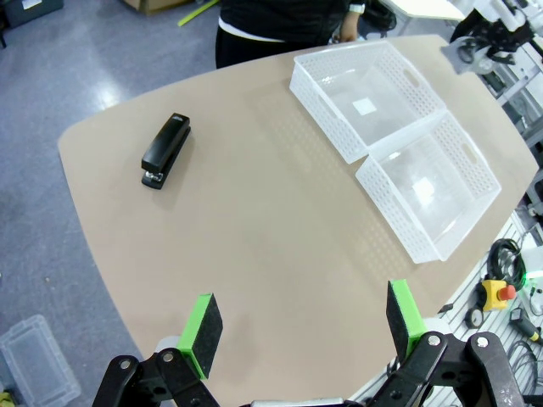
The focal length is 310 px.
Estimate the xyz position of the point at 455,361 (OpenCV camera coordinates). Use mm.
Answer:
(60, 50, 79)

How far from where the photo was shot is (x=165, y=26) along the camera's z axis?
5.943 feet

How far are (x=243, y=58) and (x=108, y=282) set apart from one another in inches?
25.59

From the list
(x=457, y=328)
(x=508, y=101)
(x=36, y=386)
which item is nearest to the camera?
(x=457, y=328)

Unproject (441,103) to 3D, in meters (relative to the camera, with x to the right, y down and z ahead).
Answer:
(0.372, -0.231, 0.579)

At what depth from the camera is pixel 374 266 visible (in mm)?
476

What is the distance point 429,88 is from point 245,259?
53.8 centimetres

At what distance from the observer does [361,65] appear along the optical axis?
0.635 meters

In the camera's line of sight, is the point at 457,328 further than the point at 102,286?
No

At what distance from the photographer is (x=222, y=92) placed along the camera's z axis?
531 mm

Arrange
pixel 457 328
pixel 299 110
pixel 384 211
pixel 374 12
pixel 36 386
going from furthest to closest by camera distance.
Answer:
1. pixel 374 12
2. pixel 36 386
3. pixel 457 328
4. pixel 299 110
5. pixel 384 211

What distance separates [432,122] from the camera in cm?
56.8

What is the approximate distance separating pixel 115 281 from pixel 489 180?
0.727 metres

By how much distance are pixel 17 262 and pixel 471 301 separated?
5.815ft

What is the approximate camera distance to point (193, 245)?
41.9 cm

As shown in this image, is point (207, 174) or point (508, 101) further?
point (508, 101)

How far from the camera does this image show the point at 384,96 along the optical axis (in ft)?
2.090

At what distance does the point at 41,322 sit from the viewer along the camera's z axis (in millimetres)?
1009

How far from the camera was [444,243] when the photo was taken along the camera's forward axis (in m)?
0.489

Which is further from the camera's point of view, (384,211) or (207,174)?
(384,211)

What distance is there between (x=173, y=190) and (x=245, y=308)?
20.1 centimetres

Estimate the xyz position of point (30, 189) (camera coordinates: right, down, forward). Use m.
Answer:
(-1.229, -0.094, 1.217)

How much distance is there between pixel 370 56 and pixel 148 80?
1.432 m
